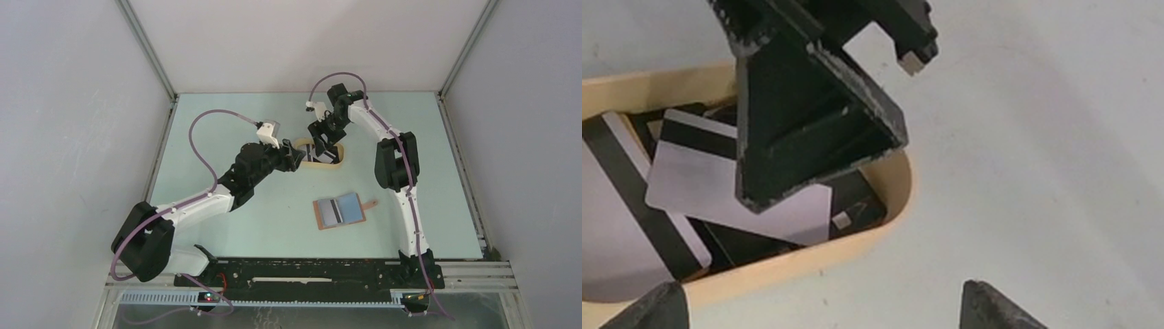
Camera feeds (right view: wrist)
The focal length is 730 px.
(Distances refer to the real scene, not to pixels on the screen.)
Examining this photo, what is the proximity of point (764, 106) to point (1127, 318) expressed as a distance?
0.278 meters

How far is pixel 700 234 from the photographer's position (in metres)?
0.319

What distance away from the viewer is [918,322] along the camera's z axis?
37.0 centimetres

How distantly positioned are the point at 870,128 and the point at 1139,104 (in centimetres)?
33.6

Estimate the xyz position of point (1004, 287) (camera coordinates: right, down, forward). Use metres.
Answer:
(0.072, 0.068, 0.404)

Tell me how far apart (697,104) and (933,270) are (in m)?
0.150

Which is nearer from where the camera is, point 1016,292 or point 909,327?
point 909,327

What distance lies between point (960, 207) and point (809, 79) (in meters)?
0.189

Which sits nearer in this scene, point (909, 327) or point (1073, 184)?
point (909, 327)

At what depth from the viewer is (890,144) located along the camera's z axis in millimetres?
264

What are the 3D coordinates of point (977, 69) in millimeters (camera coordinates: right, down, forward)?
(67, -61, 483)

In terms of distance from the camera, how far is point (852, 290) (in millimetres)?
362

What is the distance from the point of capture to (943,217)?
410 mm

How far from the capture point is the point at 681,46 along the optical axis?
390mm

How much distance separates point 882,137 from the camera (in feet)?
0.865

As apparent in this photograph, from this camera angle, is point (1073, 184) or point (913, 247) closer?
point (913, 247)

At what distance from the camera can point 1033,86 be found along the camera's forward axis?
499 mm

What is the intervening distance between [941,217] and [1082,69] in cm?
19.1

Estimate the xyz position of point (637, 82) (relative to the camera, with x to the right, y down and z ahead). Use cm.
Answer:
(-10.5, -3.6, 32.2)

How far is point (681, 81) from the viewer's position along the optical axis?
1.106ft

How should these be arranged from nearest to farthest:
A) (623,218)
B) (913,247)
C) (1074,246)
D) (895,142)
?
(895,142) < (623,218) < (913,247) < (1074,246)

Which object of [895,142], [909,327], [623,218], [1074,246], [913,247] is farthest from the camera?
[1074,246]

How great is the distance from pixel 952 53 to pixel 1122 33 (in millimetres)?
170
